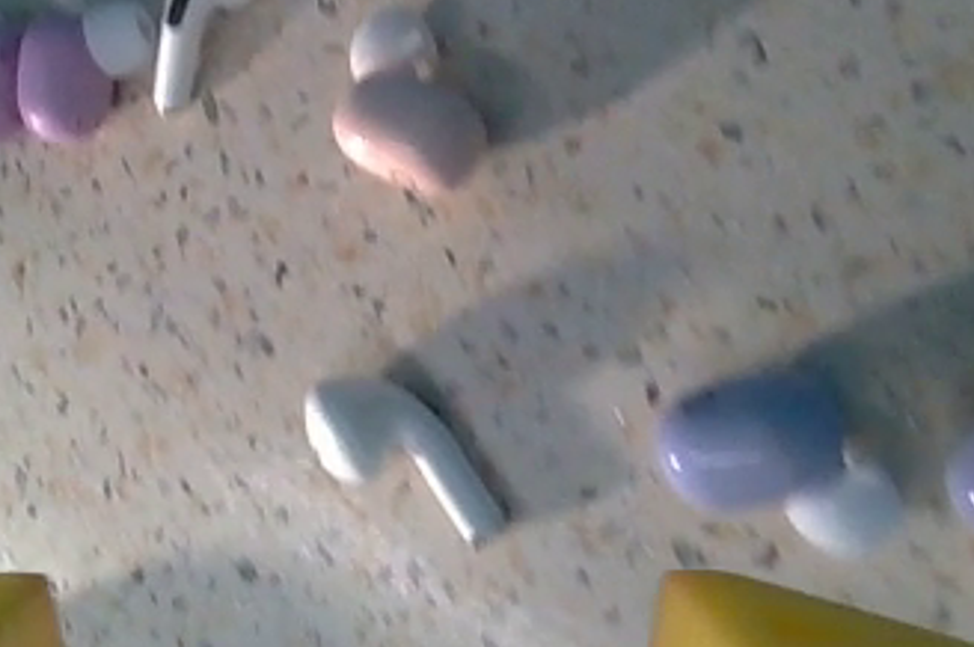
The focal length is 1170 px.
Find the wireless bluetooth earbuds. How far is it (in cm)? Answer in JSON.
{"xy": [360, 425], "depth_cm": 16.3}
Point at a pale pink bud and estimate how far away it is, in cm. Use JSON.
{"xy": [411, 132], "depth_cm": 15.5}
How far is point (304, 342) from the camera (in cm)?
17.9
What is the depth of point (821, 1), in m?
0.140
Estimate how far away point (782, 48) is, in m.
0.143
